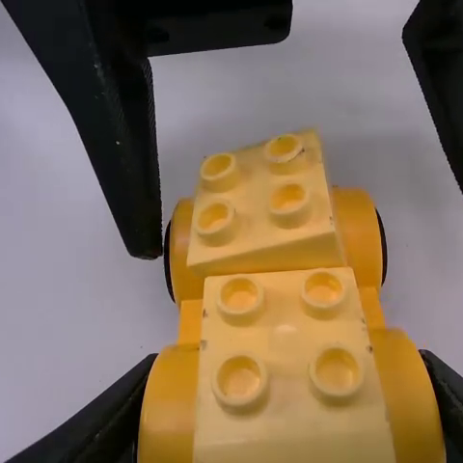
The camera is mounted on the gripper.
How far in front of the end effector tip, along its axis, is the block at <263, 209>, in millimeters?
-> 12 millimeters
